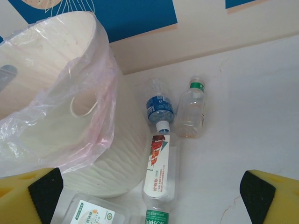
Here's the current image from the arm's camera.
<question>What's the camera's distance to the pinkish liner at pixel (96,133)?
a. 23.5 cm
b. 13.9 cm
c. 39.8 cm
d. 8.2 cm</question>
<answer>a</answer>
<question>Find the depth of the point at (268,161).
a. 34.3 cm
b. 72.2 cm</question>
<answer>a</answer>
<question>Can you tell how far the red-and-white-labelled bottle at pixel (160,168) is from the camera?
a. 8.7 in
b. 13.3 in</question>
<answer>b</answer>
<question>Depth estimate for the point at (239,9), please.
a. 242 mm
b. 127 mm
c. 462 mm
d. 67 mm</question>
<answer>c</answer>
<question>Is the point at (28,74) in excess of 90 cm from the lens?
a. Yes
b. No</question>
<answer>b</answer>
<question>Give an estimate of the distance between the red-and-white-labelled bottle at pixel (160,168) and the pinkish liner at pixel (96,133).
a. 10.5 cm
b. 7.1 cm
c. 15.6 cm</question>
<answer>c</answer>
